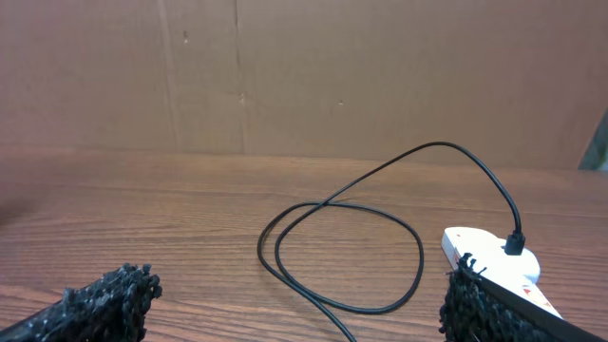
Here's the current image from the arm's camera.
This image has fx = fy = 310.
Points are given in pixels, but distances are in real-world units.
How long would a straight line from point [579, 91] to point [99, 203] be?
82.8 centimeters

checking depth order, point [277, 69] or point [99, 203] nearer the camera?
Point [99, 203]

From the camera, how far is point [117, 149]?
67.1 centimeters

Checking: how far is point [309, 68] from my camera right now?
56.8 centimeters

What's the distance from my viewpoint to point [579, 91]?
54.0 centimeters

For this image, determine the depth of point [370, 205].
47.5 centimeters

